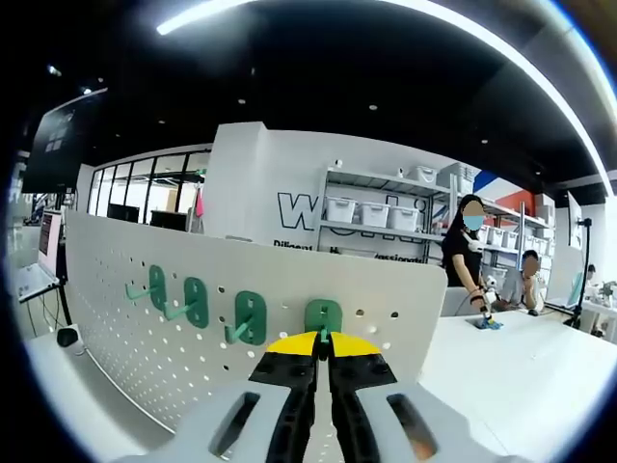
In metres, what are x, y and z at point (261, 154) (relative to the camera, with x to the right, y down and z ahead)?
(-0.804, -1.135, 2.596)

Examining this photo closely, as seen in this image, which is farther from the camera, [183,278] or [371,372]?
[183,278]

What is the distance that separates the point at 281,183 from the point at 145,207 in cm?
328.1

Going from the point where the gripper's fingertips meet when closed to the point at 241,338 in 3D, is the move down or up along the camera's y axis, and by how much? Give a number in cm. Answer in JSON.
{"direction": "down", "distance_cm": 2.3}

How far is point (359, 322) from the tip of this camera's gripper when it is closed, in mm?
17

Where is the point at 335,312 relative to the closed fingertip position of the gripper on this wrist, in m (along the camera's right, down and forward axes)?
(-0.001, -0.005, 0.001)

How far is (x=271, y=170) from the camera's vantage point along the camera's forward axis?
8.635ft

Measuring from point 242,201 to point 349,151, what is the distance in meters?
1.57

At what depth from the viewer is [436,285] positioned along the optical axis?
5.03 inches

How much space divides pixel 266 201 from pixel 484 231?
2939 mm

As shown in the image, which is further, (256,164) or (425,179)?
(256,164)

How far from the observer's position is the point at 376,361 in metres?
0.07

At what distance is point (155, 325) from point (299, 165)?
2.70 metres

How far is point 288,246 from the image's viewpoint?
2.61 meters

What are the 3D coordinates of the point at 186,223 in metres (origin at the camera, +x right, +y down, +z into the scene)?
(-1.819, -0.182, 2.362)

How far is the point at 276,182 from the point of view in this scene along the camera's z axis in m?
2.63

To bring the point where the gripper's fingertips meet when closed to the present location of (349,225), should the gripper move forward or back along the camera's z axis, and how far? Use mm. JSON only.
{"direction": "forward", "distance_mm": 1897}

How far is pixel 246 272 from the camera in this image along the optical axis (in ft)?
0.45

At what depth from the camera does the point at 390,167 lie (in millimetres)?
2592

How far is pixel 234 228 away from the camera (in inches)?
96.99

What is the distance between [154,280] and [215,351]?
87 mm

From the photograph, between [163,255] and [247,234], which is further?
[247,234]

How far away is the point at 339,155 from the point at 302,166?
53.1 centimetres

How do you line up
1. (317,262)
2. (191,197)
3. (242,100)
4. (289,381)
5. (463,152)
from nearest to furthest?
(289,381) < (317,262) < (242,100) < (463,152) < (191,197)

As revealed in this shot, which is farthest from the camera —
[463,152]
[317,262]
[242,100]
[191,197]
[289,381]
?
[191,197]

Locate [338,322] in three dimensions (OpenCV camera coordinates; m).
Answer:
(0.013, 0.058, 0.128)

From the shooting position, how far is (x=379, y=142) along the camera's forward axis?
260.2 cm
